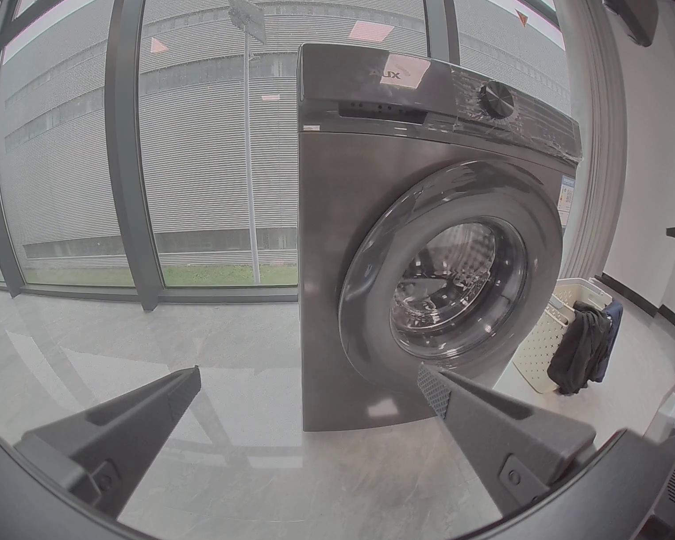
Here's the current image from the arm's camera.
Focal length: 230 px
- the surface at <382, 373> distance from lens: 17.4 inches
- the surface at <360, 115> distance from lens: 10.1 inches
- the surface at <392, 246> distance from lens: 12.4 inches
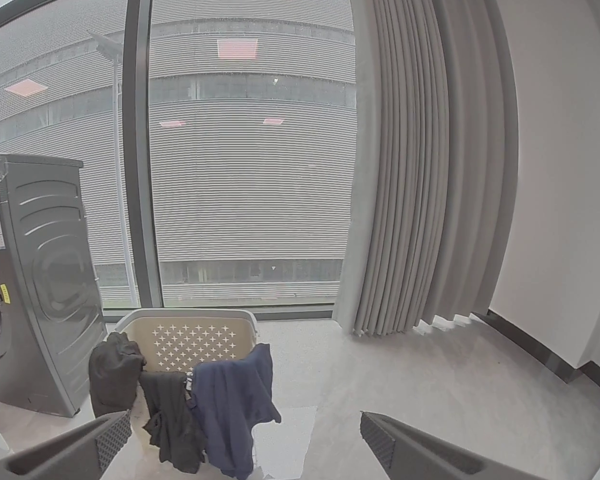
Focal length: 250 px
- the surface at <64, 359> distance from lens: 19.1 inches
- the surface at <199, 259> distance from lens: 48.9 inches
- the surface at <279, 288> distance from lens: 54.8 inches
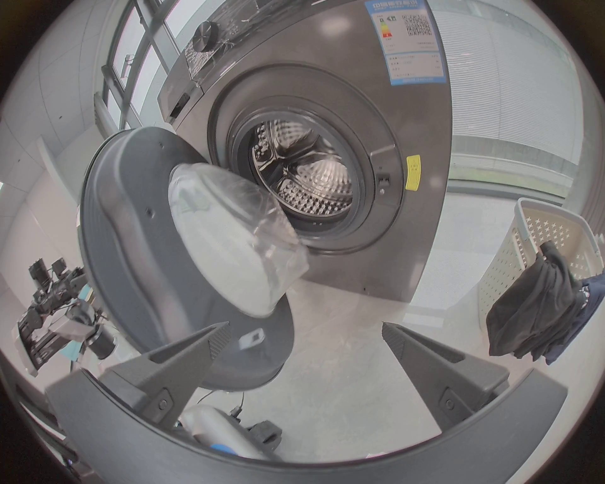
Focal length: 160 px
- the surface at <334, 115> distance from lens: 7.7 inches
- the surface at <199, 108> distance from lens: 9.8 inches
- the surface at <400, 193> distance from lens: 9.3 inches
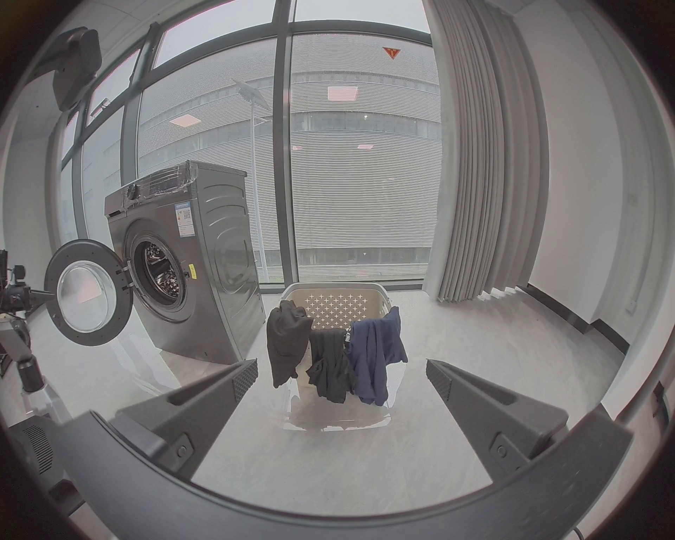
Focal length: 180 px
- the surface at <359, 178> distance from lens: 45.3 inches
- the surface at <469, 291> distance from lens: 45.5 inches
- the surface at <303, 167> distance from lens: 43.9 inches
